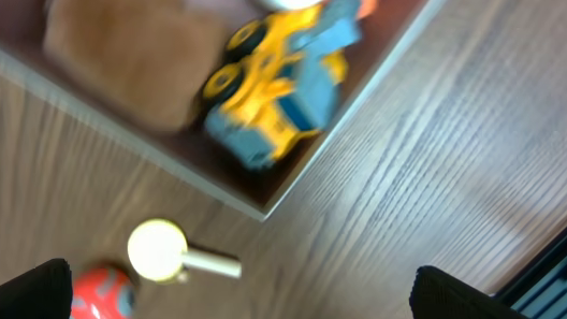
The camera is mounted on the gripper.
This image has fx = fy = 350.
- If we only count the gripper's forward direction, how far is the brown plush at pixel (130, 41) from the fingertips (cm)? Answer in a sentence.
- The brown plush at pixel (130, 41) lies ahead of the gripper tips, along the gripper axis, by 12.1 cm.
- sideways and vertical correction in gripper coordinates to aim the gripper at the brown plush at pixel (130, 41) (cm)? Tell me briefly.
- You'd move 6.0 cm to the left and 4.4 cm up.
